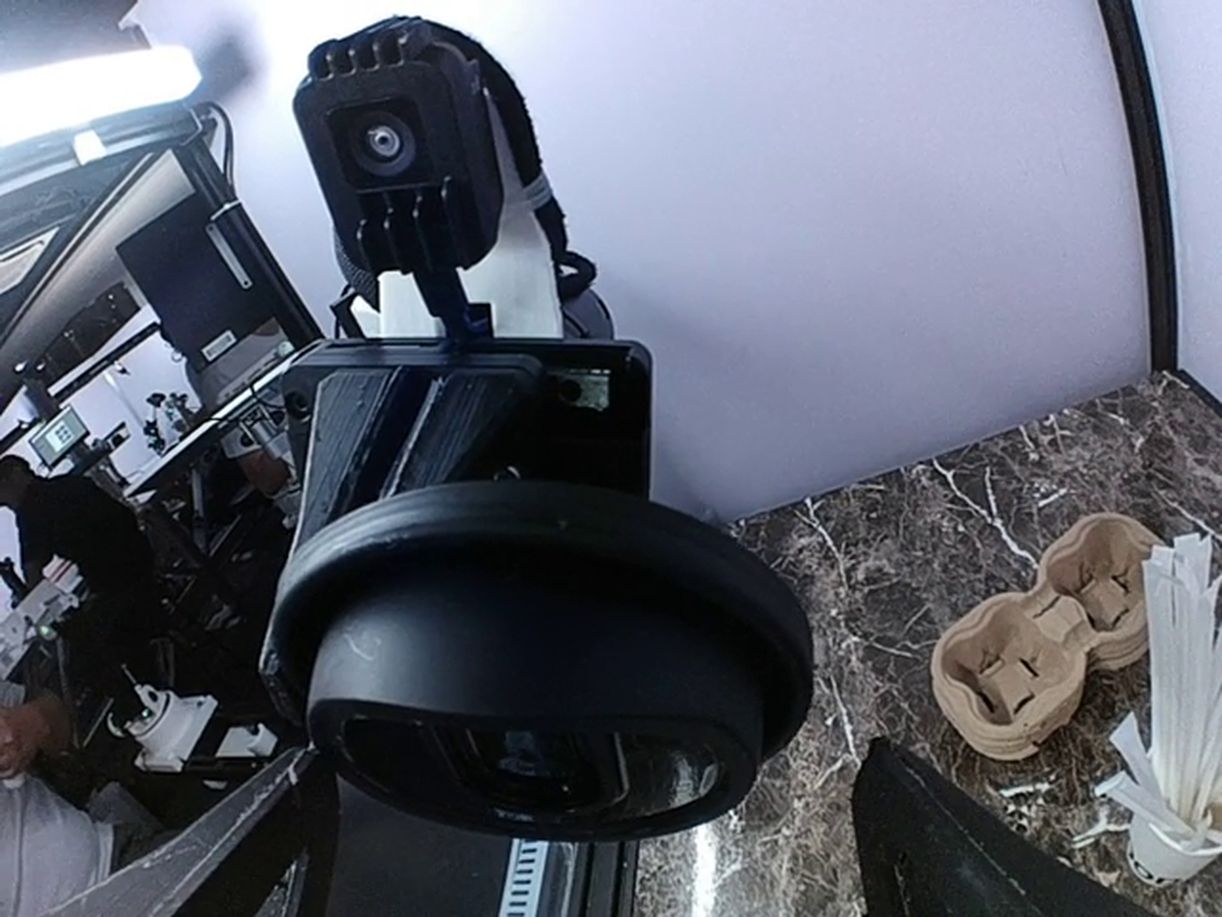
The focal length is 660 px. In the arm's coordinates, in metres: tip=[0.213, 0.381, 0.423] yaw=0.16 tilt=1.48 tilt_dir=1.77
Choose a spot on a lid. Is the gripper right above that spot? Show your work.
Lid: at (537, 652)
Where the gripper would land: (595, 791)
Gap right in the picture ≈ 0.008 m, after correcting for the viewing angle (in raw pixels, the point is left of the landing spot)
Gap up in the picture ≈ -0.001 m
Picture right, in the arm's axes = (cos(yaw), sin(yaw)) = (cos(0.16), sin(0.16)) = (0.987, 0.159)
Picture up, in the arm's axes = (-sin(yaw), cos(yaw)) = (-0.159, 0.987)
Move = gap right * picture right + gap up * picture up = 0.008 * (0.987, 0.159) + (-0.001) * (-0.159, 0.987) = (0.008, 0.000) m
Goal = tip + move = (0.213, 0.381) + (0.008, 0.000) = (0.221, 0.381) m
Distance to move = sqrt(0.008^2 + 0.000^2) = 0.008 m
Lined up (within 0.02 m)? 0.008 < 0.02, so yes
